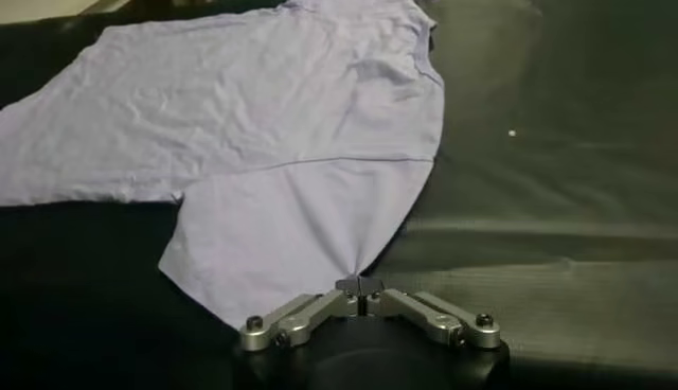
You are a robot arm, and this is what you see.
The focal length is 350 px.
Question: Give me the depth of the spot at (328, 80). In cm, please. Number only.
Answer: 39.8

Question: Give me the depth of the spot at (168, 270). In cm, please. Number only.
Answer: 26.4

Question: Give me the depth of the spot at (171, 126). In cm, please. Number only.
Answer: 37.8

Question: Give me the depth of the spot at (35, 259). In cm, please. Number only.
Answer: 29.2

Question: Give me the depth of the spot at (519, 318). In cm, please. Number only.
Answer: 21.2

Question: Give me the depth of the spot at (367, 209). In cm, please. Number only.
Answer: 27.6

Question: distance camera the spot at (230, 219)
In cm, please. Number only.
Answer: 28.4

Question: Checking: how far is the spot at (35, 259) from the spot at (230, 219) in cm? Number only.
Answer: 17.2

